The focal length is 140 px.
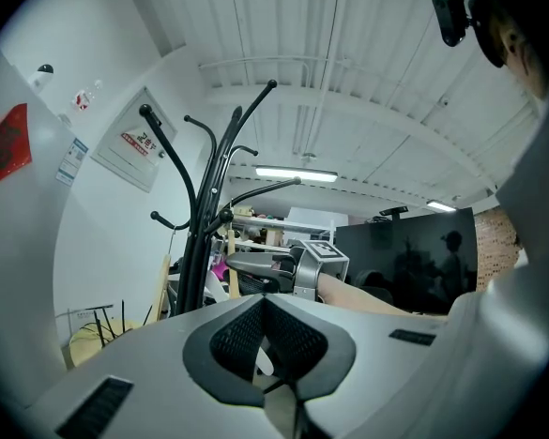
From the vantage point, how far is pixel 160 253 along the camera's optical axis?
38.94 inches

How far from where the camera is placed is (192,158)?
123.6 centimetres

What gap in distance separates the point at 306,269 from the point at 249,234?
2950 millimetres

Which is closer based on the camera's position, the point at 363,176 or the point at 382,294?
the point at 382,294

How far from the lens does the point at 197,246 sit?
10.24 inches

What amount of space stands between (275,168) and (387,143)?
65.81 inches

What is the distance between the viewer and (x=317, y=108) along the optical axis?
1.169 m

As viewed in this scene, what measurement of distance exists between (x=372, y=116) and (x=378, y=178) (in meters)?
1.647

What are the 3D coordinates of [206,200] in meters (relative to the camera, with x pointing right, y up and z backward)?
(-0.142, 0.041, -0.276)

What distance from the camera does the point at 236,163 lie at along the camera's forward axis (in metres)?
2.651

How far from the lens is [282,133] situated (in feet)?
6.006

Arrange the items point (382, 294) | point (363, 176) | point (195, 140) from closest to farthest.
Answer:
point (382, 294) < point (195, 140) < point (363, 176)

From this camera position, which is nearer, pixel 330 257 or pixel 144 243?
pixel 330 257

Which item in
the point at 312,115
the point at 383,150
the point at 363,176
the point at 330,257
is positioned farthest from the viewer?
the point at 363,176

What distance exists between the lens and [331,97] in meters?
1.138

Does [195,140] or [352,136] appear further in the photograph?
[352,136]

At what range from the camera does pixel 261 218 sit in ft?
7.561

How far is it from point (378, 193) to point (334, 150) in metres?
1.672

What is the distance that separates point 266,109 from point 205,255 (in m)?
1.860

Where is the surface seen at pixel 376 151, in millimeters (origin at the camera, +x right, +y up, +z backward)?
(1567, 1028, -1790)

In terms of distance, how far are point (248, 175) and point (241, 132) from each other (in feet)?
3.584

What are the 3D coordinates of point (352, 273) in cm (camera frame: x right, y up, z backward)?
(73.9, -50.7, -120.6)

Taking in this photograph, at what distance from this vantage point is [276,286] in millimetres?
204
